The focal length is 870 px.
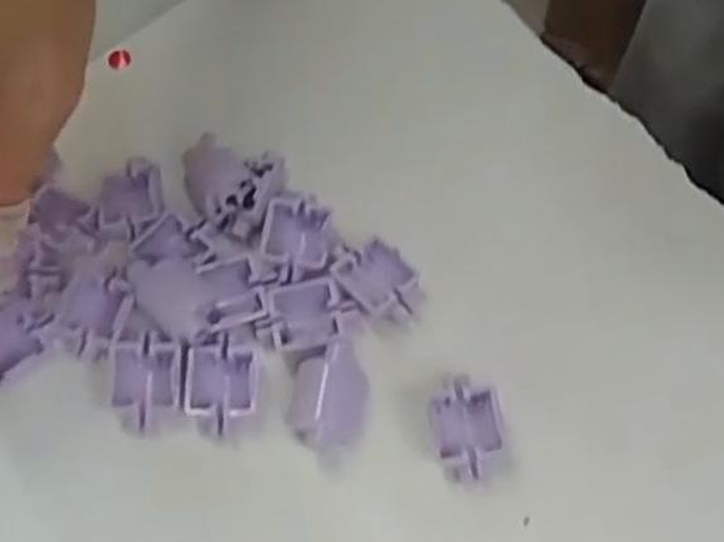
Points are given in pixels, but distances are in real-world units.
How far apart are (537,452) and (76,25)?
0.587 ft

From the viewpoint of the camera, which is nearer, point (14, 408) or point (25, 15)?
point (25, 15)

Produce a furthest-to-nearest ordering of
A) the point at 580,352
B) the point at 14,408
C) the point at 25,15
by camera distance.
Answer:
1. the point at 580,352
2. the point at 14,408
3. the point at 25,15

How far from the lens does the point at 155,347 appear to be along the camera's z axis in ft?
0.816

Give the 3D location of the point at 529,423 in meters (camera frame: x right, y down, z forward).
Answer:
(0.052, 0.048, 0.272)

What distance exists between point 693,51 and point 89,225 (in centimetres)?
19.0

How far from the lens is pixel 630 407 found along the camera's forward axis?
269 millimetres

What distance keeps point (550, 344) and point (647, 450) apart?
4.2cm

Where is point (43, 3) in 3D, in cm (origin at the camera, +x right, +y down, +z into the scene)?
(-7.0, -5.9, 19.0)

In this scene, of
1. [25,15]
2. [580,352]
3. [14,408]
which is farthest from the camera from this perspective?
[580,352]

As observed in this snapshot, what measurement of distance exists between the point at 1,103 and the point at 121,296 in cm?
7.8

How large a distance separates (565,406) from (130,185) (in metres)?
0.152

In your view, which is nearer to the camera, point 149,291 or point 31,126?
point 31,126

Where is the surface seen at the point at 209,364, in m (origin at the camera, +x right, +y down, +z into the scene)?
(-0.043, 0.026, 0.247)

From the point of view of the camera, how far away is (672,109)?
0.284 m

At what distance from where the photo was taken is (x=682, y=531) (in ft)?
0.841

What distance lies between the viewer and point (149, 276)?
0.820ft

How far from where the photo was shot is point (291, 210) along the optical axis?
26.4 cm

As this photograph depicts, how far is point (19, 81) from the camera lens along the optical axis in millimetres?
191

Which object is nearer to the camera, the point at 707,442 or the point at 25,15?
the point at 25,15

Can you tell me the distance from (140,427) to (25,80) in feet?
0.331

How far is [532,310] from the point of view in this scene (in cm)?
27.5

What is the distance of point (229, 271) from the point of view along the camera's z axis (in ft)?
0.839
